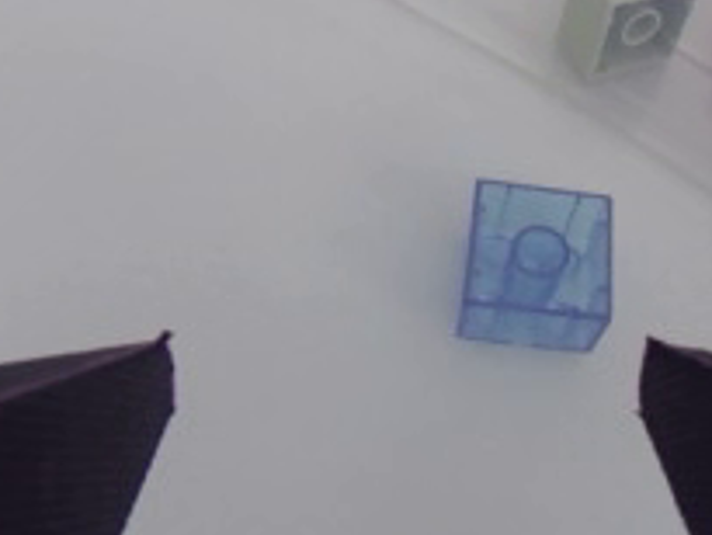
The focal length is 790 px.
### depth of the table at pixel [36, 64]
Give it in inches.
Approx. 8.8in

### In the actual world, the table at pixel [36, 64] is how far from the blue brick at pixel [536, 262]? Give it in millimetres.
Approx. 160mm

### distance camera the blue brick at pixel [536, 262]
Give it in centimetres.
Approx. 16.6cm

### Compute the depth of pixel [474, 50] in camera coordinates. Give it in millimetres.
Approx. 225mm

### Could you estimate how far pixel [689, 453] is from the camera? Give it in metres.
Approx. 0.091m

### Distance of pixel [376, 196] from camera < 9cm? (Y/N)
N

